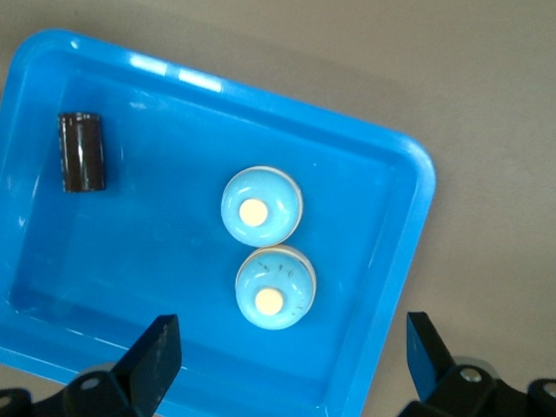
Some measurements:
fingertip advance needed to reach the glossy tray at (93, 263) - 15.9 centimeters
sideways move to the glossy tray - left by 17.8 centimeters
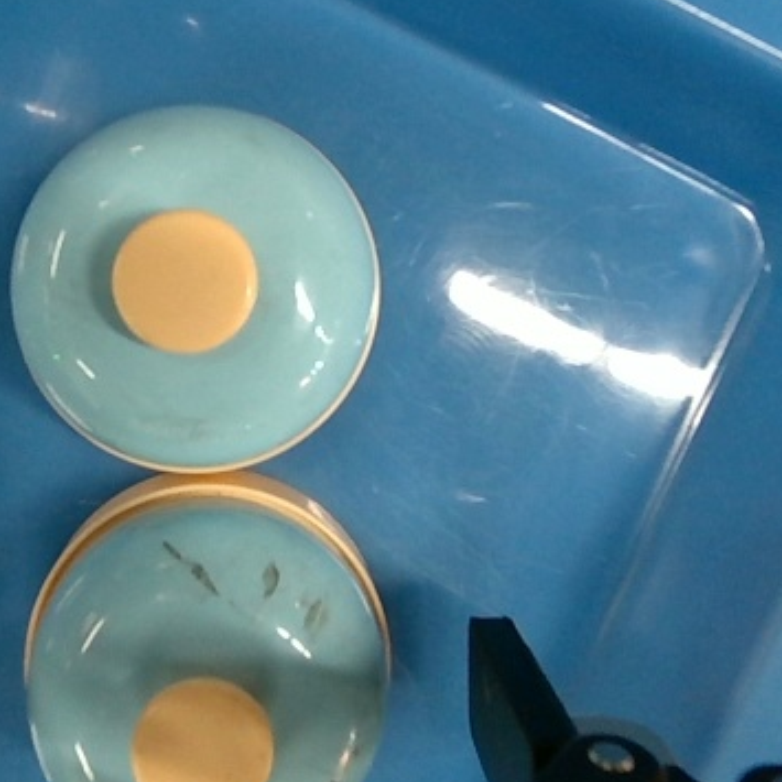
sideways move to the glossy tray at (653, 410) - right by 8.3 centimeters
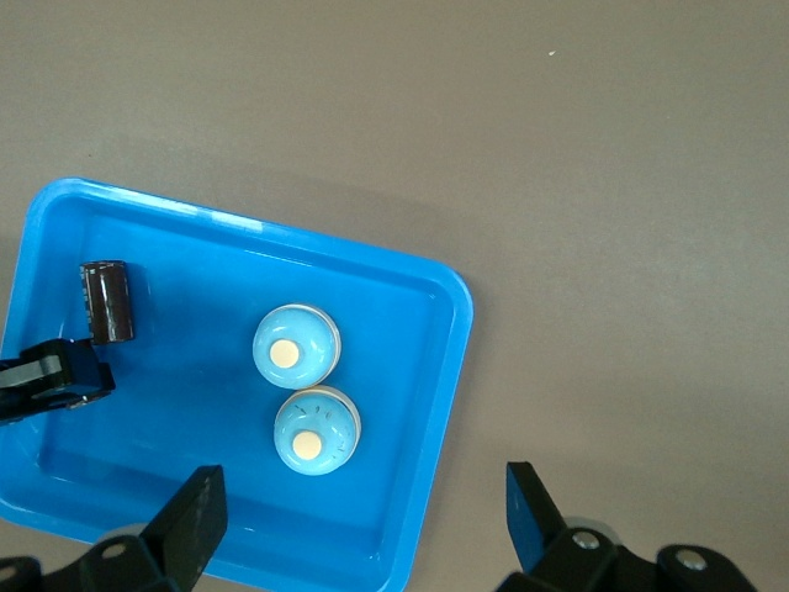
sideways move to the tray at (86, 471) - left by 23.8 centimeters
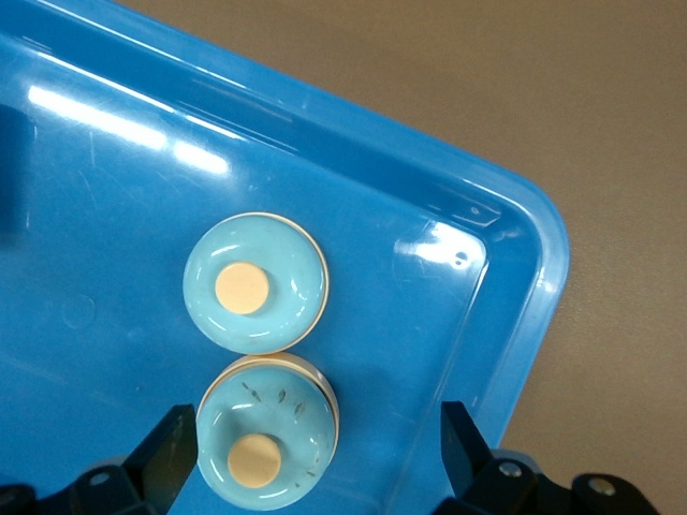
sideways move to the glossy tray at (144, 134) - left by 8.5 centimeters
